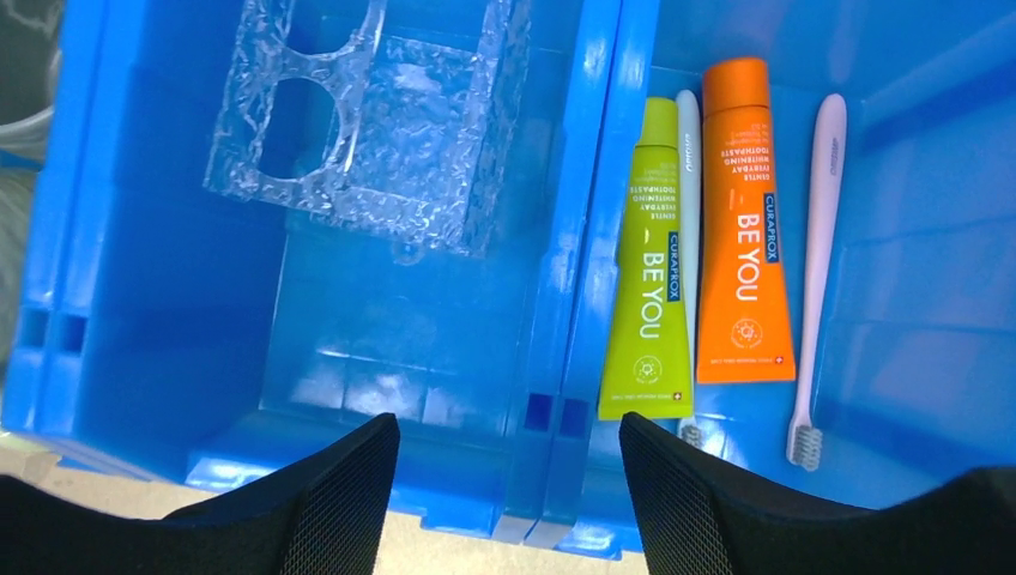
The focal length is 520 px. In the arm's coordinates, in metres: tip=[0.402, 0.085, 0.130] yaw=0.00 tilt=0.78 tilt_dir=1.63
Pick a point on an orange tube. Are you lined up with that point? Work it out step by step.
Orange tube: at (745, 342)
Spot straight below the gripper: (510, 418)
Offset right in the picture ≈ 0.106 m
Offset up in the picture ≈ 0.018 m
Picture right, in the arm's axes = (cos(yaw), sin(yaw)) = (cos(0.00), sin(0.00)) = (1.000, 0.000)
Picture up, in the arm's axes = (-sin(yaw), cos(yaw)) = (0.000, 1.000)
Move = offset right × picture right + offset up × picture up = 0.106 × (1.000, 0.000) + 0.018 × (0.000, 1.000) = (0.106, 0.018) m
Goal = tip + move = (0.402, 0.085) + (0.106, 0.018) = (0.508, 0.103) m
Length of the move = √(0.106² + 0.018²) = 0.108 m
Lined up (within 0.02 m)? 0.108 ≥ 0.02, so no
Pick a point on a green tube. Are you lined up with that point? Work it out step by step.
Green tube: at (647, 380)
Spot straight below the gripper: (510, 418)
Offset right in the picture ≈ 0.059 m
Offset up in the picture ≈ 0.000 m
Picture right, in the arm's axes = (cos(yaw), sin(yaw)) = (cos(0.00), sin(0.00)) = (1.000, 0.000)
Picture up, in the arm's axes = (-sin(yaw), cos(yaw)) = (0.000, 1.000)
Move = offset right × picture right + offset up × picture up = 0.059 × (1.000, 0.000) + 0.000 × (0.000, 1.000) = (0.059, 0.000) m
Goal = tip + move = (0.402, 0.085) + (0.059, 0.000) = (0.461, 0.085) m
Length of the move = √(0.059² + 0.000²) = 0.059 m
Lined up (within 0.02 m)? 0.059 ≥ 0.02, so no
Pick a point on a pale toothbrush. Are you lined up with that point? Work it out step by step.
Pale toothbrush: at (830, 125)
Spot straight below the gripper: (510, 418)
Offset right in the picture ≈ 0.150 m
Offset up in the picture ≈ 0.123 m
Picture right, in the arm's axes = (cos(yaw), sin(yaw)) = (cos(0.00), sin(0.00)) = (1.000, 0.000)
Picture up, in the arm's axes = (-sin(yaw), cos(yaw)) = (0.000, 1.000)
Move = offset right × picture right + offset up × picture up = 0.150 × (1.000, 0.000) + 0.123 × (0.000, 1.000) = (0.150, 0.123) m
Goal = tip + move = (0.402, 0.085) + (0.150, 0.123) = (0.552, 0.208) m
Length of the move = √(0.150² + 0.123²) = 0.194 m
Lined up (within 0.02 m)? 0.194 ≥ 0.02, so no
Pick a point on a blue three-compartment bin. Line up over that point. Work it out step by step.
Blue three-compartment bin: at (199, 296)
Spot straight below the gripper: (510, 418)
Offset right in the picture ≈ -0.124 m
Offset up in the picture ≈ 0.038 m
Picture right, in the arm's axes = (cos(yaw), sin(yaw)) = (cos(0.00), sin(0.00)) = (1.000, 0.000)
Picture up, in the arm's axes = (-sin(yaw), cos(yaw)) = (0.000, 1.000)
Move = offset right × picture right + offset up × picture up = -0.124 × (1.000, 0.000) + 0.038 × (0.000, 1.000) = (-0.124, 0.038) m
Goal = tip + move = (0.402, 0.085) + (-0.124, 0.038) = (0.278, 0.123) m
Length of the move = √((-0.124)² + 0.038²) = 0.130 m
Lined up already (within 0.02 m)? 0.130 ≥ 0.02, so no
